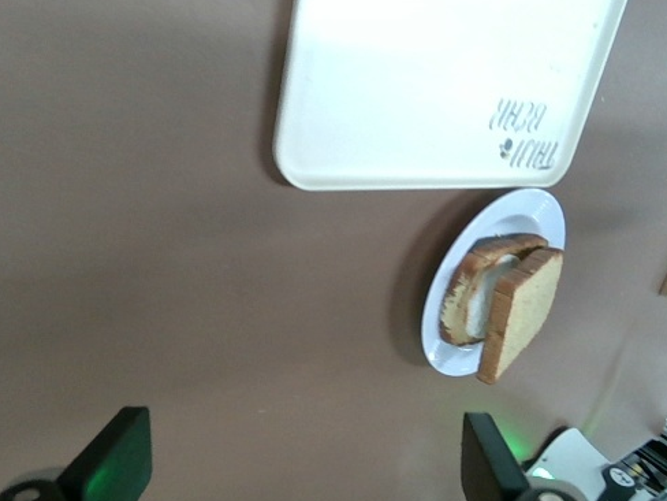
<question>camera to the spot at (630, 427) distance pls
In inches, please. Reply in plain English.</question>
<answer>From the viewpoint of this photo, the spot at (630, 427) is 48.2 inches away.</answer>
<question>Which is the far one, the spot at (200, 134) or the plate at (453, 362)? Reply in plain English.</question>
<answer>Between the spot at (200, 134) and the plate at (453, 362), the object deeper in the scene is the plate at (453, 362).</answer>
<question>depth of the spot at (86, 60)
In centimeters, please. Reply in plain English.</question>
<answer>The spot at (86, 60) sits 28.6 centimeters from the camera.</answer>
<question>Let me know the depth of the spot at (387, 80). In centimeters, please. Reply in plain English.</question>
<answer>The spot at (387, 80) appears at a camera distance of 40.5 centimeters.</answer>
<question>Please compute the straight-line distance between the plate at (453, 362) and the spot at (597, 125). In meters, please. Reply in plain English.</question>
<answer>The 3D distance between the plate at (453, 362) and the spot at (597, 125) comes to 0.326 meters.</answer>
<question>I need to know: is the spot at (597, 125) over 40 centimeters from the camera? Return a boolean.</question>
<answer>True</answer>
